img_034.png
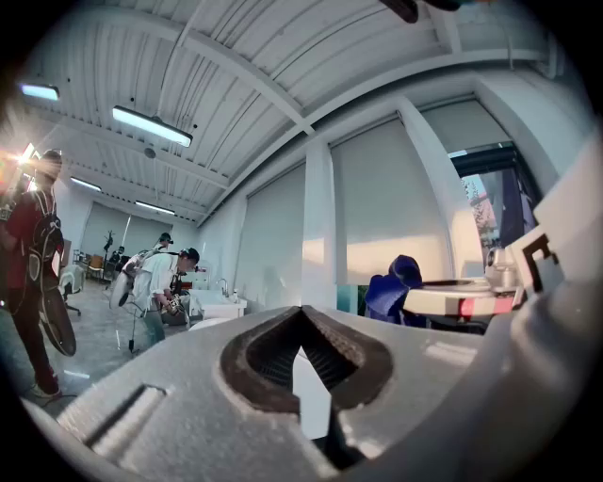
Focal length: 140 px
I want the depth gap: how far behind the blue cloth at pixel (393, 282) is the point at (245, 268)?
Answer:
1.90 meters
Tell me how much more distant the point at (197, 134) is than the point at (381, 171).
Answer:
0.47 meters
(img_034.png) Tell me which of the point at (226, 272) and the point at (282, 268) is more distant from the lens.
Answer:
the point at (226, 272)
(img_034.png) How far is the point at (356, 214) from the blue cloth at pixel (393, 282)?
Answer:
1.06 meters
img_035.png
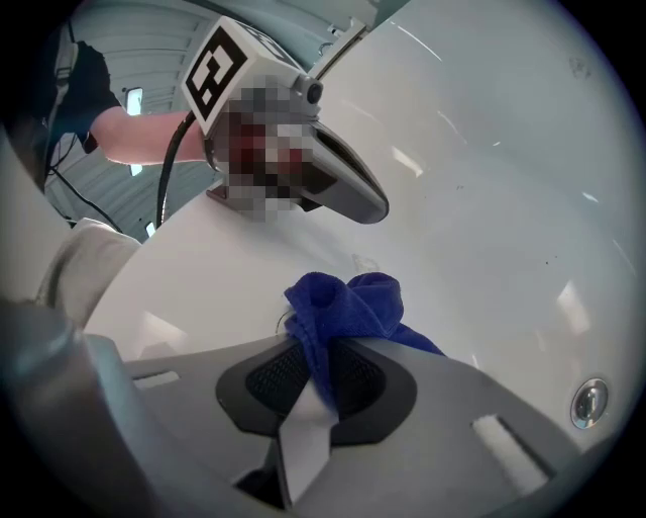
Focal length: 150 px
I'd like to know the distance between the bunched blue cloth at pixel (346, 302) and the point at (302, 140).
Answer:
0.11 meters
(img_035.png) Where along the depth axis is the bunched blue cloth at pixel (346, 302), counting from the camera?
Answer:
0.10 meters
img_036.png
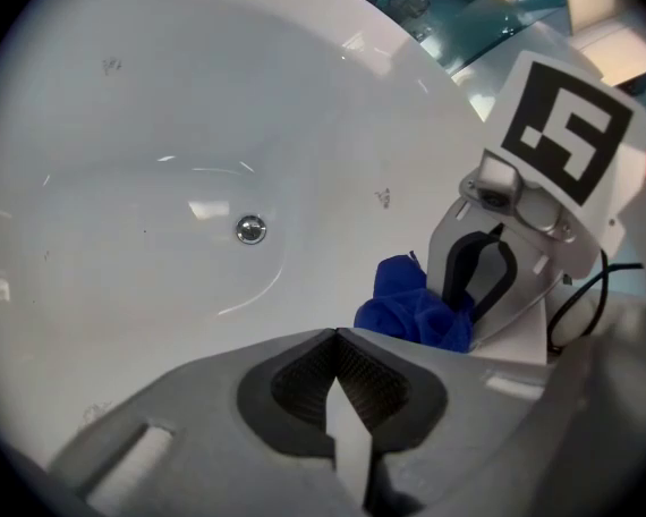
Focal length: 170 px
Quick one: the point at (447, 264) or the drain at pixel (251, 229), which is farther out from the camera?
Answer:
the drain at pixel (251, 229)
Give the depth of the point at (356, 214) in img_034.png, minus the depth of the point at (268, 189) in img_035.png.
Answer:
0.98 meters
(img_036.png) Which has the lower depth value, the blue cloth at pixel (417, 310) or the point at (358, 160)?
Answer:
the blue cloth at pixel (417, 310)
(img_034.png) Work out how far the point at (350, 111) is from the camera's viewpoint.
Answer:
1.14 meters
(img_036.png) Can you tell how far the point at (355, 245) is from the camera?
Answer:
0.32 meters
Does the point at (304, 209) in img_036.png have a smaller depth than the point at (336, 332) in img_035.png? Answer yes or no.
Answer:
no
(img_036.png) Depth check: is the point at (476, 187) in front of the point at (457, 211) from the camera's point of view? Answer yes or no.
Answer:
yes
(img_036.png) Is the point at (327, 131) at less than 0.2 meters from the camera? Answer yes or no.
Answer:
no
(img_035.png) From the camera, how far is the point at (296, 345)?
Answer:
0.08 meters
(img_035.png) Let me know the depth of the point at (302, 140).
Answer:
0.09 meters
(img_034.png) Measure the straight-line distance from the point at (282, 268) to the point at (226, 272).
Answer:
1.23 meters
